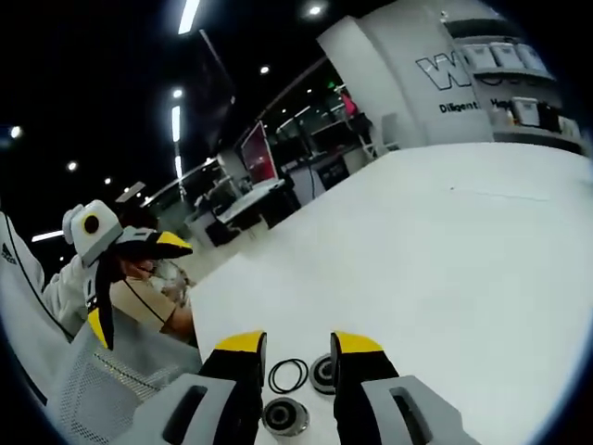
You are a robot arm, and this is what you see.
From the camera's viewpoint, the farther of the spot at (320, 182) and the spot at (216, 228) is the spot at (216, 228).
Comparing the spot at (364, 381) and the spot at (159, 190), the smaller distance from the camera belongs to the spot at (364, 381).
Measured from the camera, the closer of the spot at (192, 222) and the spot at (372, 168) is the spot at (372, 168).
